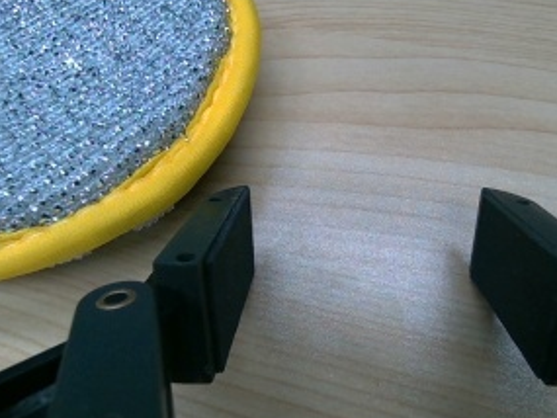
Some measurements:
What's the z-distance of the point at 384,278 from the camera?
About 10.7 cm
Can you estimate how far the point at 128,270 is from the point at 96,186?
About 3.1 cm
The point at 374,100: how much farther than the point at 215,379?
About 3.3 cm
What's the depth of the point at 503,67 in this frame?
About 13.5 cm
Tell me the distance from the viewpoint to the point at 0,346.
About 11.3 cm
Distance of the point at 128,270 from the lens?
About 11.8 cm
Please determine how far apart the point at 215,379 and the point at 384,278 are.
About 4.7 cm
